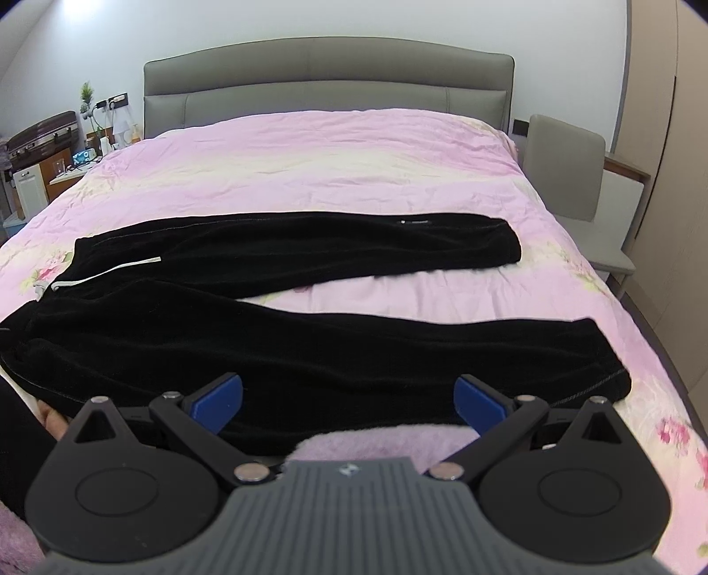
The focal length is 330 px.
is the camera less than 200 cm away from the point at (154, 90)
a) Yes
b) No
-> a
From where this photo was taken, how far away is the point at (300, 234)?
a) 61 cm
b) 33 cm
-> a
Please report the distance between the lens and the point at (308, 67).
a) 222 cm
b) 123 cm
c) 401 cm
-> b
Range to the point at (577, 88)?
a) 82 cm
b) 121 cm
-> b
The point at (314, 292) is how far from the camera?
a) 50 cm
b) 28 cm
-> a
